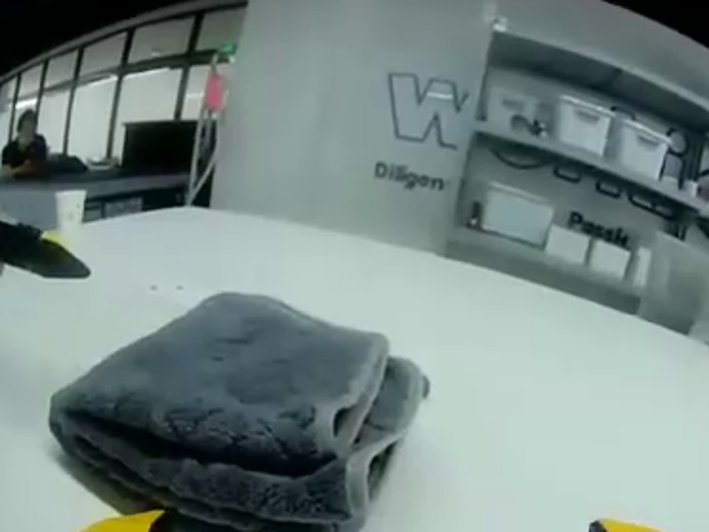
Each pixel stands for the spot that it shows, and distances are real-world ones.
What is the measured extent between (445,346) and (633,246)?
2.468 meters

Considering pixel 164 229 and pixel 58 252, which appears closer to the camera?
pixel 58 252

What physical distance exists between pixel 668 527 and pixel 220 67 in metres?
3.076

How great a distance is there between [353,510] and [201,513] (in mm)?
69

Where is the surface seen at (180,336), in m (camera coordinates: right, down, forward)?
(-0.108, 0.040, 0.231)

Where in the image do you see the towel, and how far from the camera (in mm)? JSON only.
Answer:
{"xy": [241, 418], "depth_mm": 151}

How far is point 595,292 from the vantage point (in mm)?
2275

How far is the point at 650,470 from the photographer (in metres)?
0.241

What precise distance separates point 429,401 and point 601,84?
2493 millimetres

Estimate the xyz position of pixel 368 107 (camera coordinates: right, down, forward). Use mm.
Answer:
(89, -1073, 2584)

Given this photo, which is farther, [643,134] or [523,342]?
[643,134]

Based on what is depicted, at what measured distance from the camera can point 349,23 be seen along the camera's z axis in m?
2.476

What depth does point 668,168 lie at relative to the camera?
202.8 centimetres

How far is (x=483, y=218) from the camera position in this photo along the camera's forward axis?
213.7cm

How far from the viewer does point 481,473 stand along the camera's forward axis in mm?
228

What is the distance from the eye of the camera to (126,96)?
3709mm

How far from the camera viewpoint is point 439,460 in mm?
237

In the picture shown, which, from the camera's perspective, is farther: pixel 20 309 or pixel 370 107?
pixel 370 107
